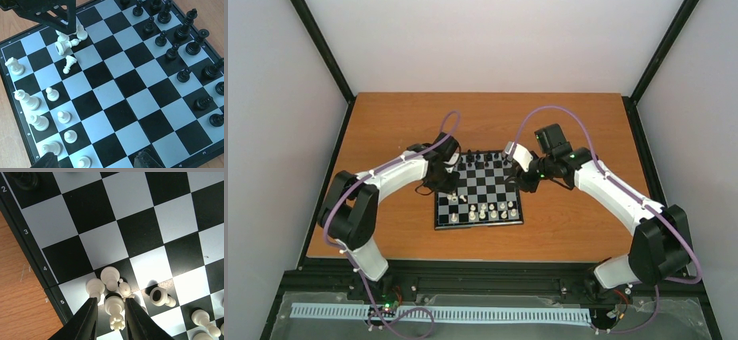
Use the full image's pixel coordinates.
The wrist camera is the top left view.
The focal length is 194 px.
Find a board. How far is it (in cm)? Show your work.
Position in the image: (106, 94)
Edges: (24, 142), (216, 53)
Size in the image = √((216 − 24)² + (142 − 53)²) = 212 px
Physical size ≈ 28.1 cm
Distance = focal length × physical size / size in the image = 194 × 28.1 / 212 = 25.7 cm
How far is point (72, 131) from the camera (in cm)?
23.8
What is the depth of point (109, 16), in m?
0.295
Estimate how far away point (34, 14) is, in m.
0.203
